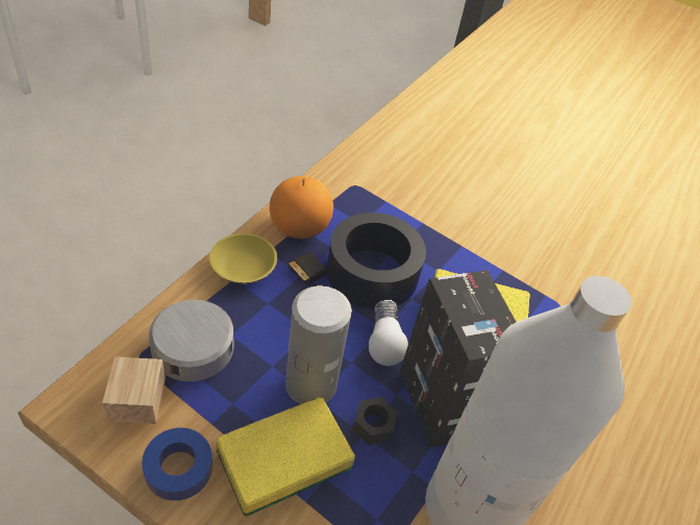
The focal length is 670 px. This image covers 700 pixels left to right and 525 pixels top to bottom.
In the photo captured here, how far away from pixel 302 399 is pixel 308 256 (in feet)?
0.642

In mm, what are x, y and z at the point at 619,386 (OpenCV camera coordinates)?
(173, 80, 433)

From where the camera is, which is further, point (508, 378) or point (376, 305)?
point (376, 305)

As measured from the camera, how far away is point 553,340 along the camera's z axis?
1.368 feet

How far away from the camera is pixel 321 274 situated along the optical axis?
783 mm

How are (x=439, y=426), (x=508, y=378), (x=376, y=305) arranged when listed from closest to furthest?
(x=508, y=378), (x=439, y=426), (x=376, y=305)

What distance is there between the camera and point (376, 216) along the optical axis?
31.67 inches

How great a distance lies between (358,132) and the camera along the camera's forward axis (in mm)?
993

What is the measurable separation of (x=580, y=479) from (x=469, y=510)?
17.2 centimetres

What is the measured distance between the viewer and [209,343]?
669 millimetres

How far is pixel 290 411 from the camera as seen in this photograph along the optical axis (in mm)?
640

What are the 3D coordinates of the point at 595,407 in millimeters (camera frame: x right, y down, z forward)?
(154, 91, 423)

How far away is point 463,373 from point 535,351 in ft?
0.469

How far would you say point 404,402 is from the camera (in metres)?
0.691

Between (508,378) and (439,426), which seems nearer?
(508,378)

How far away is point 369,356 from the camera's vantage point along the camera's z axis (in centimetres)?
72.4

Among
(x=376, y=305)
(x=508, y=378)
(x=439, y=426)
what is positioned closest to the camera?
(x=508, y=378)

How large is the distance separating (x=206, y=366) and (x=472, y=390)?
26.0 cm

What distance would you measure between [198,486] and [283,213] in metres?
0.326

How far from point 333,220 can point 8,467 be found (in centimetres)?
88.7

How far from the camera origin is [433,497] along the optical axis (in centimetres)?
59.4

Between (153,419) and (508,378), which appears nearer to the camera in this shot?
(508,378)

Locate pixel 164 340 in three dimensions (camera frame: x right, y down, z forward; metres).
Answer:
(-0.186, 0.078, 0.665)
